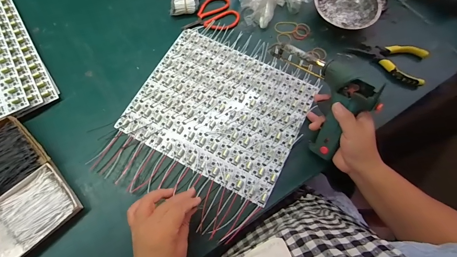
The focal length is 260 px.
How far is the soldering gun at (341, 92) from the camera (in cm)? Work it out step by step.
Edge pixels: (270, 52), (382, 104)
Real span ≈ 19.2 cm
Span in pixels = √((382 − 270)² + (104 − 52)²) = 123 px
Distance from the camera = focal length × real span / span in pixels = 260 × 19.2 / 123 = 40.6 cm
